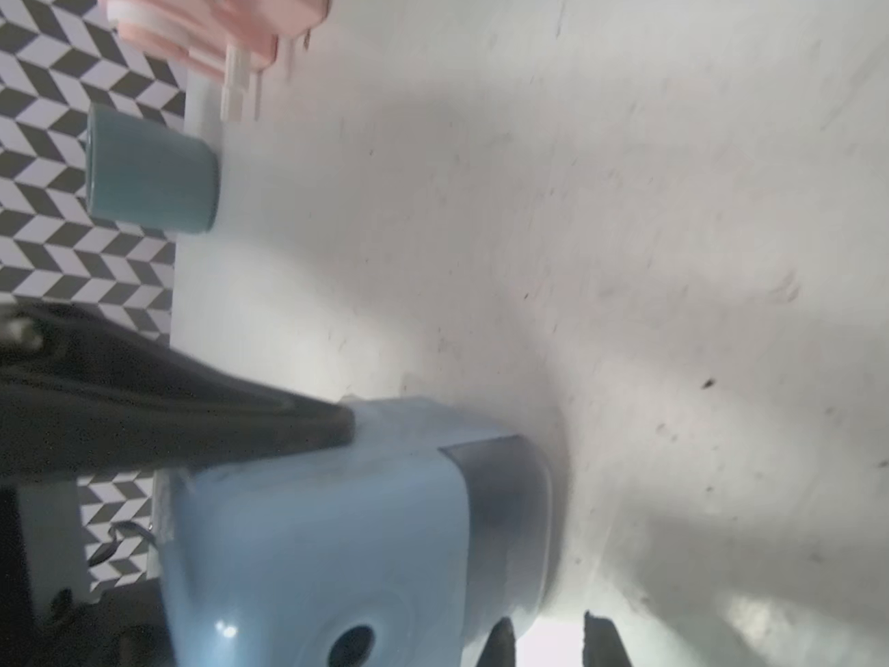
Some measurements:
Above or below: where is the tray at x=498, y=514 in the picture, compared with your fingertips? above
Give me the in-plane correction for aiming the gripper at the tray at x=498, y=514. left: 8 millimetres / up: 11 millimetres
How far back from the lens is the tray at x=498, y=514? 107 millimetres
